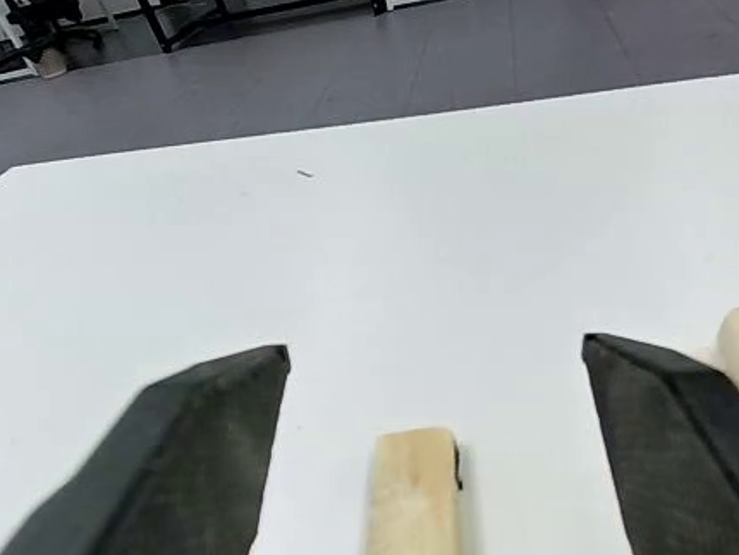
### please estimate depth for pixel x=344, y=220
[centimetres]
Pixel x=344, y=220 has a depth from the camera of 31.4 centimetres.

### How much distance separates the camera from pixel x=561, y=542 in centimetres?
Measured from the camera, pixel x=561, y=542 is 13.6 centimetres away.

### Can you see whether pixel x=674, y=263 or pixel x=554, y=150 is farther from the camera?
When pixel x=674, y=263 and pixel x=554, y=150 are compared by camera distance, the farther is pixel x=554, y=150.

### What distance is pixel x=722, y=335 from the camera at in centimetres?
From where the picture was taken, pixel x=722, y=335 is about 16.9 centimetres away.

